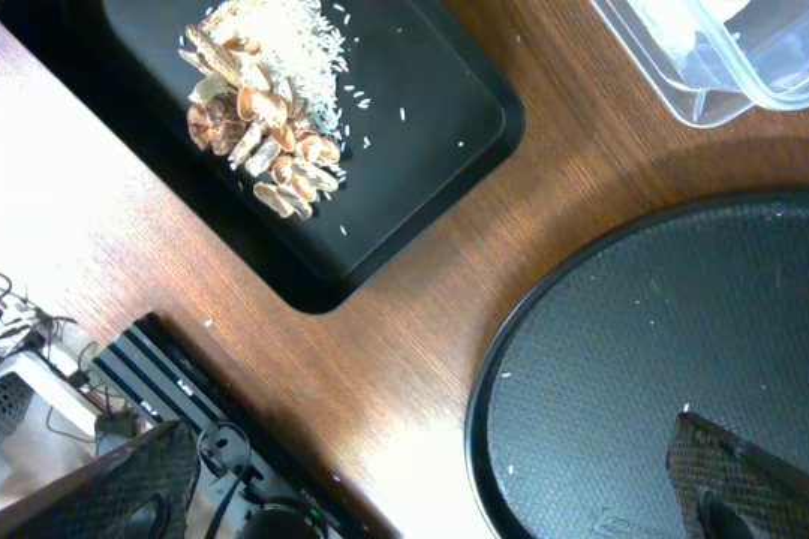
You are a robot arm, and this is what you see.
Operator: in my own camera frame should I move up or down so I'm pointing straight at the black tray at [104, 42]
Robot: In the wrist camera frame, the gripper points at the black tray at [104, 42] by going up.
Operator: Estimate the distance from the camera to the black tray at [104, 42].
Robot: The black tray at [104, 42] is at a depth of 30.9 centimetres.
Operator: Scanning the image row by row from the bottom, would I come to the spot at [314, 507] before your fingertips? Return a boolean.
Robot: True.
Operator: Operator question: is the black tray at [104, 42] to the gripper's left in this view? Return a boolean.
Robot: True
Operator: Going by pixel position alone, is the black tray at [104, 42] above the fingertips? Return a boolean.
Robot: True.
